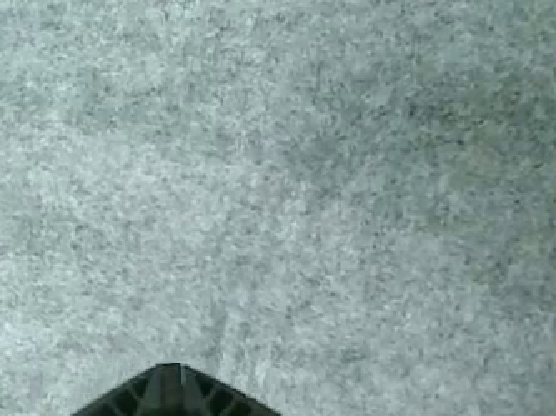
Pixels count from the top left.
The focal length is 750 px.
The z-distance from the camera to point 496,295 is 24 centimetres.
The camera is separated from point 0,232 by 23 centimetres.
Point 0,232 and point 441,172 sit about 14 centimetres from each other.
